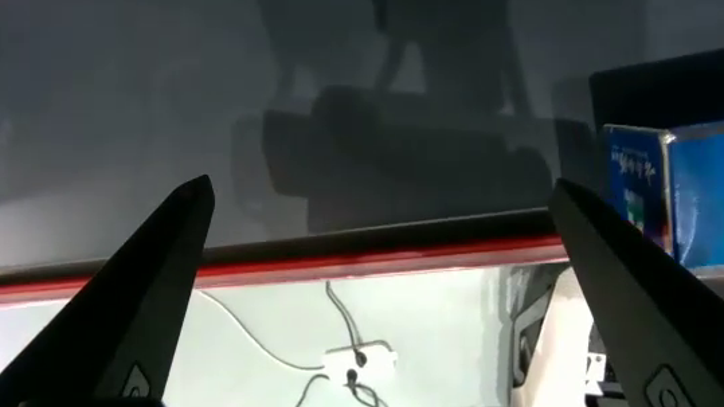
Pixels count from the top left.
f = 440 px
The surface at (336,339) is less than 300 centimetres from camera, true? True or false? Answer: True
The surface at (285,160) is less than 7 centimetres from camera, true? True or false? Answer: False
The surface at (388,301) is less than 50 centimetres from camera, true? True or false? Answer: False
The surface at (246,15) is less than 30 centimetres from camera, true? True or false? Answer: True
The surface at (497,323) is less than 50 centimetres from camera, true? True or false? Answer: False
